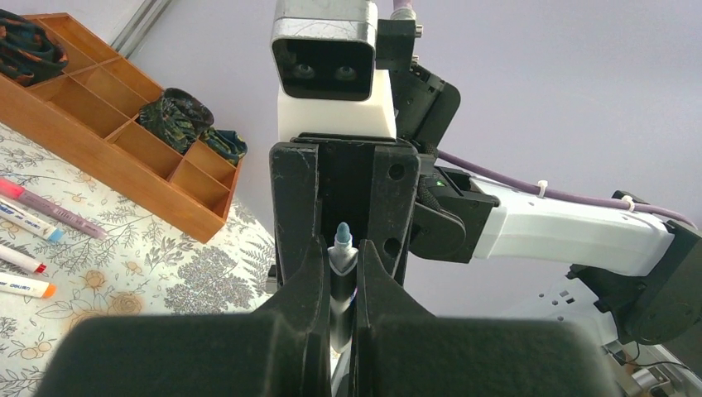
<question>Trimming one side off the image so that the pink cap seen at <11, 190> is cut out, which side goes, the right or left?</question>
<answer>left</answer>
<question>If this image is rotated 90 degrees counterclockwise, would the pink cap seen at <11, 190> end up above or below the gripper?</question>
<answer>below</answer>
